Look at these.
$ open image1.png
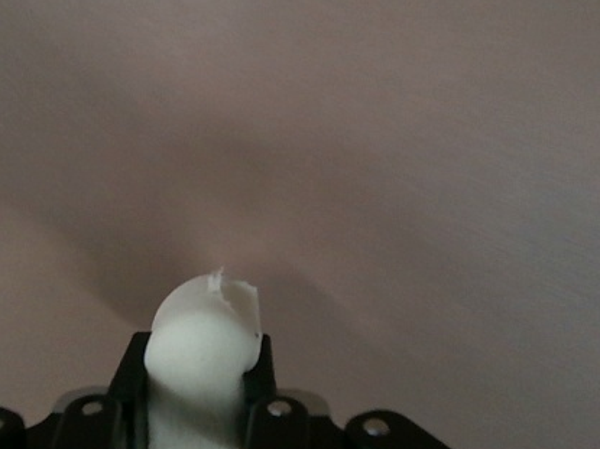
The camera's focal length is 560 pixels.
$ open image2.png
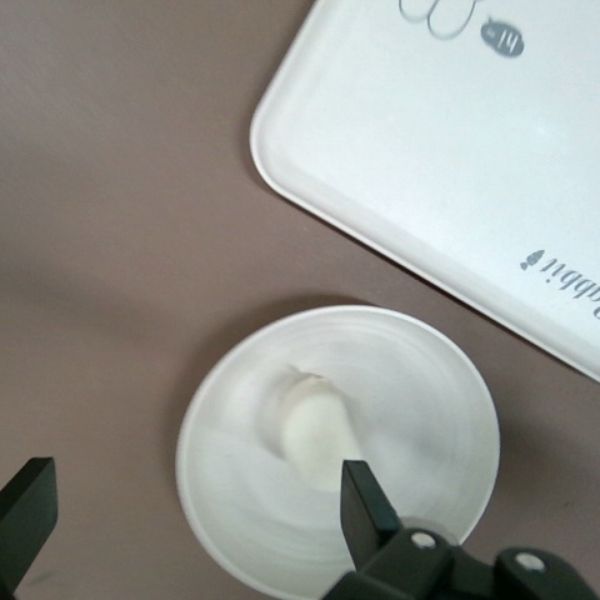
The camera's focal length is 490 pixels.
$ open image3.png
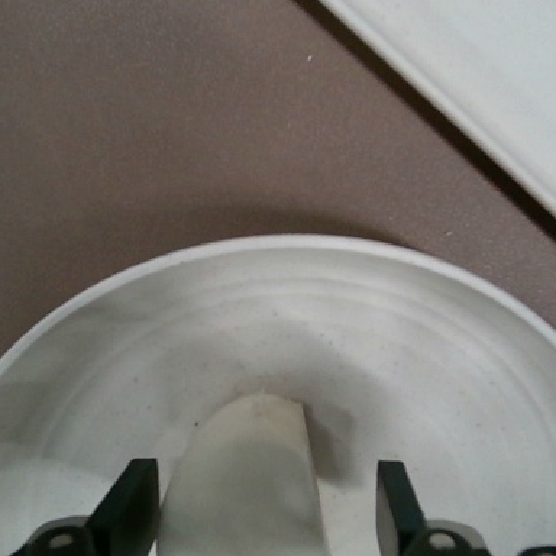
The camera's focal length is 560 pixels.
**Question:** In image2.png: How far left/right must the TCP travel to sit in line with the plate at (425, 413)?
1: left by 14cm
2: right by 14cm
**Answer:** 2

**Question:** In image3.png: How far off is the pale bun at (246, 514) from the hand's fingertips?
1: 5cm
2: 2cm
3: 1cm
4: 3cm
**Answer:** 4

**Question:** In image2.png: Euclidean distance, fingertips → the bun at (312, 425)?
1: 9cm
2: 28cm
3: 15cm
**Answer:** 3

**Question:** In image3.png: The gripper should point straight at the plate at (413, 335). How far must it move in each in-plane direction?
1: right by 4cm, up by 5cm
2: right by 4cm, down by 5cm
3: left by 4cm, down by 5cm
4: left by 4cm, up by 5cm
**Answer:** 1

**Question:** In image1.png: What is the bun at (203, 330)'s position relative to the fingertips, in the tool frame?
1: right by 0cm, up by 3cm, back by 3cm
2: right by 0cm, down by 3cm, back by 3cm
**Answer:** 1

